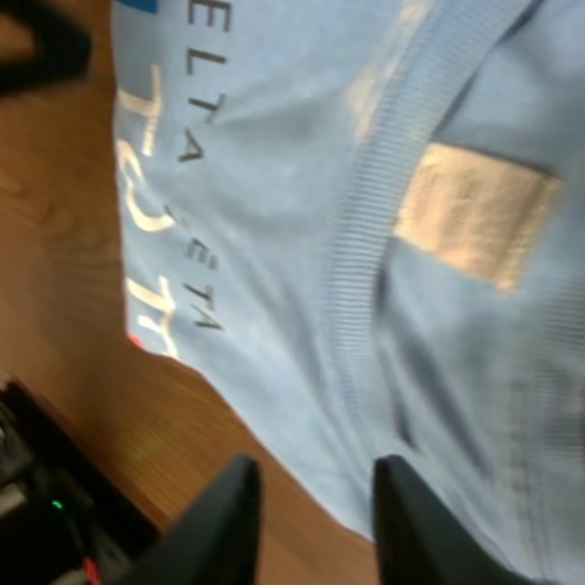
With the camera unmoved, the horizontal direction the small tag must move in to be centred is left.
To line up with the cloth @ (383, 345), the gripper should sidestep right.
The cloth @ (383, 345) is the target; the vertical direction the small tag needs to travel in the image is down.
